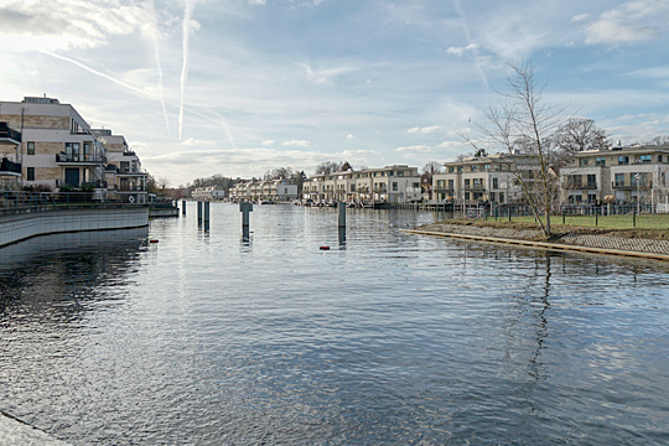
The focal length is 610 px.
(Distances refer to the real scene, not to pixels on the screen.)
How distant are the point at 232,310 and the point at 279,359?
554 centimetres

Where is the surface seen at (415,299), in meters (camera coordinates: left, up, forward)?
(-2.41, -2.29, 18.66)

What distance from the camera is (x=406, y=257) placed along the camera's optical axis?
108 ft

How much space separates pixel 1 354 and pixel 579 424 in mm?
9720

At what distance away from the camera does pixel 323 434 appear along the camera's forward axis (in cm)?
765

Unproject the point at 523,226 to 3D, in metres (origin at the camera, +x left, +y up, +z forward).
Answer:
(-14.33, -0.18, 47.00)

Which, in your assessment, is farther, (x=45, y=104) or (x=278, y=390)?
(x=45, y=104)

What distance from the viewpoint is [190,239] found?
46.8 meters

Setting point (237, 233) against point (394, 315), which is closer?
point (394, 315)

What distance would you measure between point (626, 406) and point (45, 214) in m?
44.5

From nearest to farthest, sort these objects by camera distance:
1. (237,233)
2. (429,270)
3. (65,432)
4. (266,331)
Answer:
(65,432) < (266,331) < (429,270) < (237,233)

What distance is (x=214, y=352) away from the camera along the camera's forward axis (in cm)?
1170

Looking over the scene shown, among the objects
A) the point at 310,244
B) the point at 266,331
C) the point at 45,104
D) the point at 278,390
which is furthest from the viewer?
the point at 45,104

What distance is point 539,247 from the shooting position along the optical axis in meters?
39.2

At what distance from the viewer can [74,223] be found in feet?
167

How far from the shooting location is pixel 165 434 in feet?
24.5

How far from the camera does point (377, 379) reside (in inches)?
396

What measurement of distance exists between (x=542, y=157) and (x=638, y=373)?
29.9 meters

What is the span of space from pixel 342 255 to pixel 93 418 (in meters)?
25.7

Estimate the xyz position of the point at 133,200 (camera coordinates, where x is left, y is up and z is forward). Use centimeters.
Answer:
(2223, 256, 6575)

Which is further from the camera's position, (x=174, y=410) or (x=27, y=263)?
(x=27, y=263)

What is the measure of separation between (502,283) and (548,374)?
1227cm

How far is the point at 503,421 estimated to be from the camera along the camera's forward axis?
26.8ft
